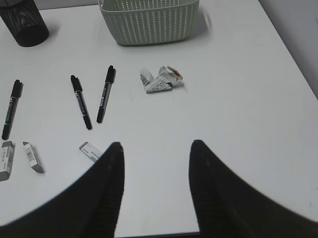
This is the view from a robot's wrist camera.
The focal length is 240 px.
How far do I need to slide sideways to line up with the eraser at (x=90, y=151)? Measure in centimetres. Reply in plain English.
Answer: The sideways correction needed to align the end effector with the eraser at (x=90, y=151) is 9.8 cm left.
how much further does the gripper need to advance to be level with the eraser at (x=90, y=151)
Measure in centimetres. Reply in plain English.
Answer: Looking down the gripper's axis, the fingertips are behind the eraser at (x=90, y=151) by 21.2 cm.
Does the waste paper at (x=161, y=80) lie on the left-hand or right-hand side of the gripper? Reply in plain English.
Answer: From the hand's current position, the waste paper at (x=161, y=80) is to the right.
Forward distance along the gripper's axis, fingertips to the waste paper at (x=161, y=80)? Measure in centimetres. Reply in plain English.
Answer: Along where the gripper points, the separation between its tips and the waste paper at (x=161, y=80) is 32.3 cm.
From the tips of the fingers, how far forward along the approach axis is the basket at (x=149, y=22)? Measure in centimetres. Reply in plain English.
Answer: To be level with the basket at (x=149, y=22), the gripper must still advance 40.6 cm.
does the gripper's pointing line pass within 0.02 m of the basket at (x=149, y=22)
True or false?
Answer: false
